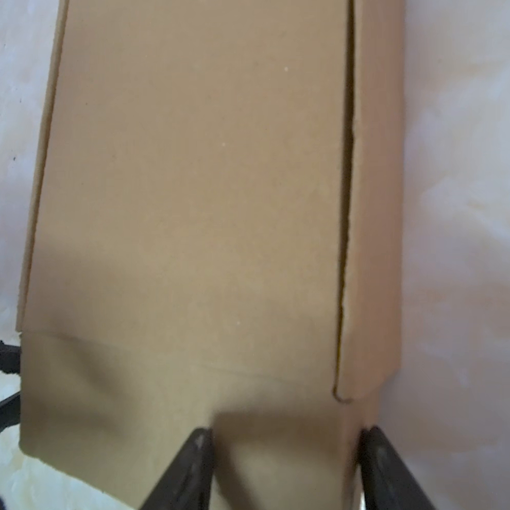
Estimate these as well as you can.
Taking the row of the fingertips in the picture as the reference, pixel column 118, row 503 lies below it.
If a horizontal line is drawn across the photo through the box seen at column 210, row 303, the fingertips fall below it.
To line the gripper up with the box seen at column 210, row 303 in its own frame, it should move 2.0 centimetres to the left and 3.0 centimetres up.
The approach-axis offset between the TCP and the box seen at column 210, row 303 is 2.0 centimetres.
